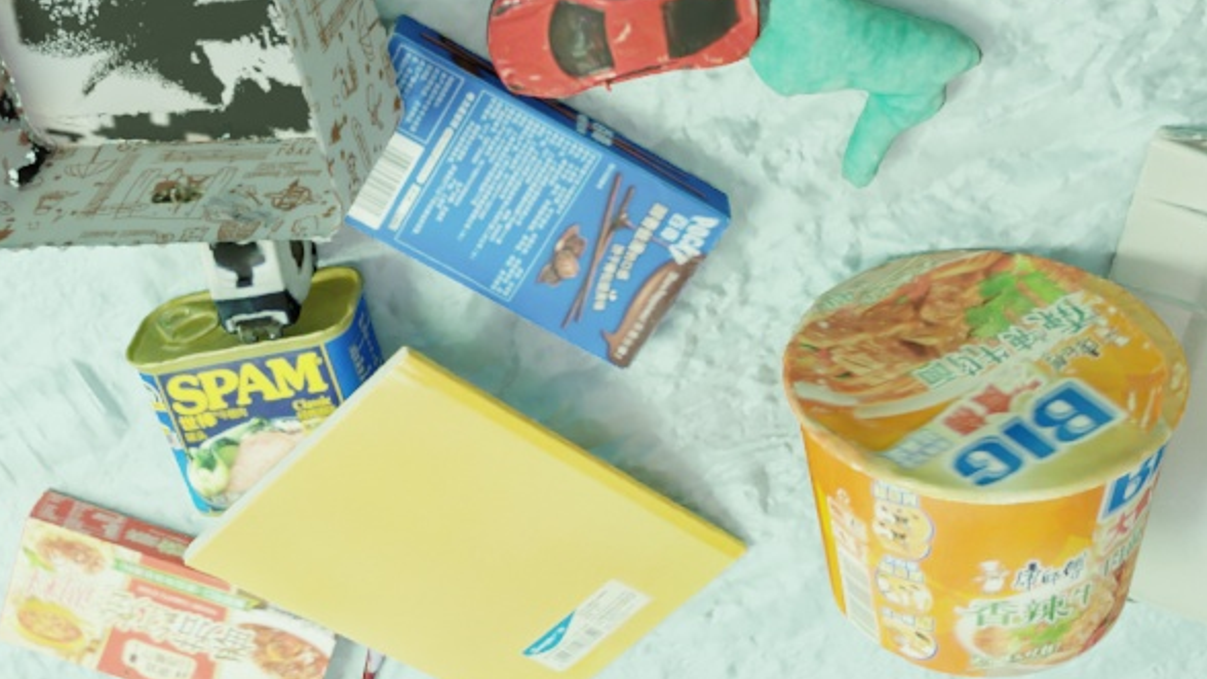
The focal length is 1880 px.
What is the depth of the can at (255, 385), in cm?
80.5
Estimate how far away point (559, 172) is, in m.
0.757
